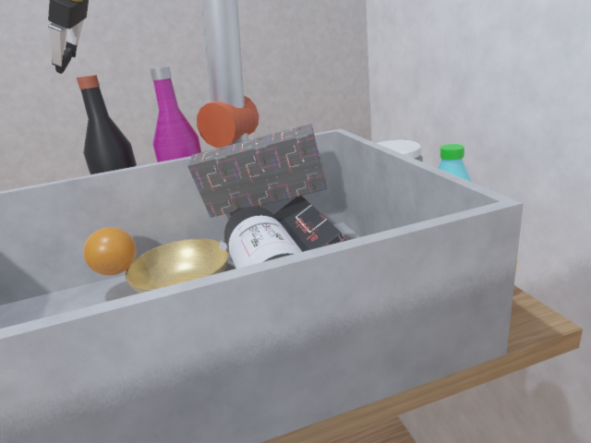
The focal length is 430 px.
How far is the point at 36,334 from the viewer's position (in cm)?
28.6

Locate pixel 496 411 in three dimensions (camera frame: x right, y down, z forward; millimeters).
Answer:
(423, 400, 909)

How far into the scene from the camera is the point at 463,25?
2.454ft

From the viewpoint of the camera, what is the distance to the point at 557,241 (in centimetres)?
66.0

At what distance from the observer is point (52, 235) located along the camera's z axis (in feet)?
2.09

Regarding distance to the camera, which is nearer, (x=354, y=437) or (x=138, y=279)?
(x=138, y=279)

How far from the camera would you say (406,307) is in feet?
1.25

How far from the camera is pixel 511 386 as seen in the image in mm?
844

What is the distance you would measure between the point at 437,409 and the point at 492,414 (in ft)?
0.85

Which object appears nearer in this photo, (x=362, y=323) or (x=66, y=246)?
(x=362, y=323)

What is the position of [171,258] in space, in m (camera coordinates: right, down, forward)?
(-0.194, 0.058, 0.674)

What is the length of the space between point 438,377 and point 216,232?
1.376ft

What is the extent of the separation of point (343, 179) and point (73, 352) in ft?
1.71

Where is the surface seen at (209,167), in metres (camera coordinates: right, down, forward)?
(-0.119, -0.074, 0.593)

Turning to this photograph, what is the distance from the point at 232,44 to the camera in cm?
69.3

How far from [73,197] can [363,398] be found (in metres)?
0.49

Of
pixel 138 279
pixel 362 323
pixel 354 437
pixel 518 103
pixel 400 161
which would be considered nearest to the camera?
pixel 362 323

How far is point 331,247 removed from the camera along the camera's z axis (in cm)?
34.4

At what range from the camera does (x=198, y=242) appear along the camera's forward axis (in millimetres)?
678

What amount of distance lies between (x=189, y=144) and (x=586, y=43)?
1.873 feet

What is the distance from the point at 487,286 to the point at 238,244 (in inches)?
10.51

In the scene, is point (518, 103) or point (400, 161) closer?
point (400, 161)

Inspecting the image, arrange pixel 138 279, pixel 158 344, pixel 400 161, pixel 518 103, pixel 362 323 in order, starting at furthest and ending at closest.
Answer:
pixel 518 103 → pixel 138 279 → pixel 400 161 → pixel 362 323 → pixel 158 344
